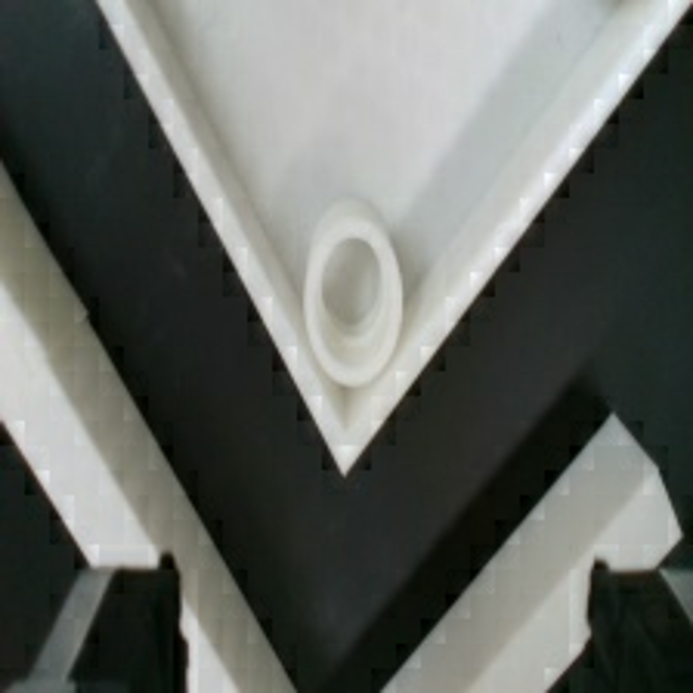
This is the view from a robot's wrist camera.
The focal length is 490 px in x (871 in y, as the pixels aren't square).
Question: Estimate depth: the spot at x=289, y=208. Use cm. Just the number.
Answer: 17.6

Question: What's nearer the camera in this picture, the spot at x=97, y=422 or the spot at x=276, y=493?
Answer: spot at x=97, y=422

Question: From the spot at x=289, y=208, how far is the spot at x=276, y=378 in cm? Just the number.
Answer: 3.9

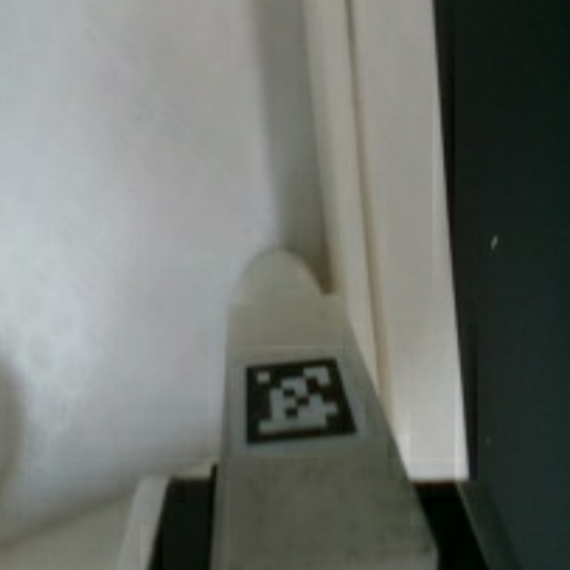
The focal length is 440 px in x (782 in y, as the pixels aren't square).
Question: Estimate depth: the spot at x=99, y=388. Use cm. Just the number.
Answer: 14.4

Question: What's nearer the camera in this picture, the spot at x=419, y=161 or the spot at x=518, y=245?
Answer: spot at x=419, y=161

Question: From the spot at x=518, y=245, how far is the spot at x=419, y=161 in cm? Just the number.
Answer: 5.9

